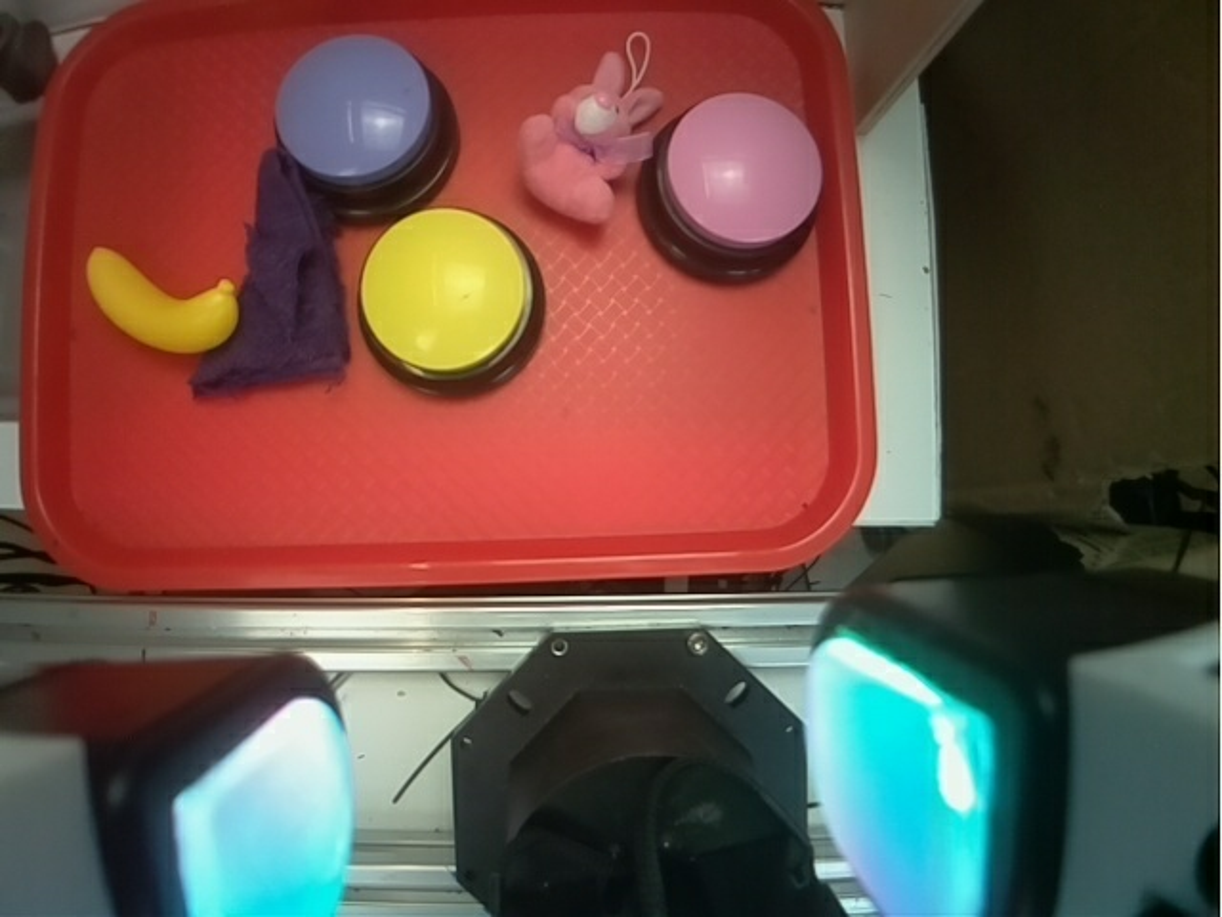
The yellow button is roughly 0.074 metres across.
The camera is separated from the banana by 0.271 metres.
